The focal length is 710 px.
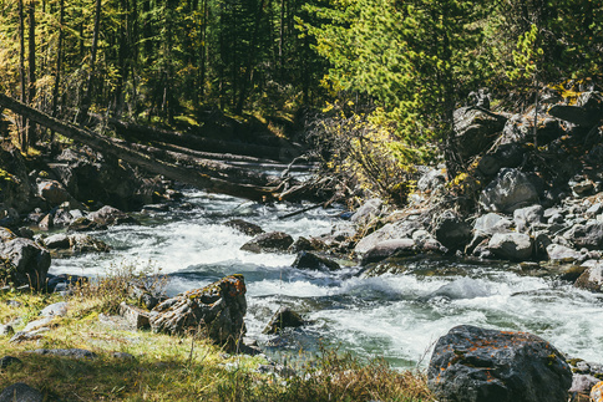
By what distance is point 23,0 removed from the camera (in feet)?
66.3

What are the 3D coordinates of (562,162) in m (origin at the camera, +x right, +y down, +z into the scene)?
(5.71, -0.91, 16.84)

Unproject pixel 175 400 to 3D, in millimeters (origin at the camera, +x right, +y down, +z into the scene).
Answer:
(-1180, 1832, 6594)

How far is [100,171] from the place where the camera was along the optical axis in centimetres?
2184

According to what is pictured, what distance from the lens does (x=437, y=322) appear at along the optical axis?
11.7 metres

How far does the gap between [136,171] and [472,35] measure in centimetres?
1172

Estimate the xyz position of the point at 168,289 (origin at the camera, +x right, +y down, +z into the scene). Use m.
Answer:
(-2.38, 1.58, 12.61)

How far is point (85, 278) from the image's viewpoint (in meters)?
11.4

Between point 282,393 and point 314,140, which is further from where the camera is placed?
point 314,140

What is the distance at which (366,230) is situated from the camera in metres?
17.9

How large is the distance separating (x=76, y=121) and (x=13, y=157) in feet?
14.8

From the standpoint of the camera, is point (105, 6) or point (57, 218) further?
point (105, 6)

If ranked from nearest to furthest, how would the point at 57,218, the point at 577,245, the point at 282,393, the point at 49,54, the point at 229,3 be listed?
the point at 282,393 < the point at 577,245 < the point at 57,218 < the point at 49,54 < the point at 229,3

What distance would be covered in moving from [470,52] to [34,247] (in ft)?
34.4

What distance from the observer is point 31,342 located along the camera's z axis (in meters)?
7.87

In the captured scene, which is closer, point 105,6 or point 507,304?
point 507,304

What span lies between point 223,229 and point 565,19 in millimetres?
9880

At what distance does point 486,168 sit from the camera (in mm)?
17195

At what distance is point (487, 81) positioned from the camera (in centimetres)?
1693

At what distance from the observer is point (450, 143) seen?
1718 cm

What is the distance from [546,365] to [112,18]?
25.8 m

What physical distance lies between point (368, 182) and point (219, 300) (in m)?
10.5

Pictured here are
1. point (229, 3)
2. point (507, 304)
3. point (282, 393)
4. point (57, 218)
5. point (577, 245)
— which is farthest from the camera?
point (229, 3)
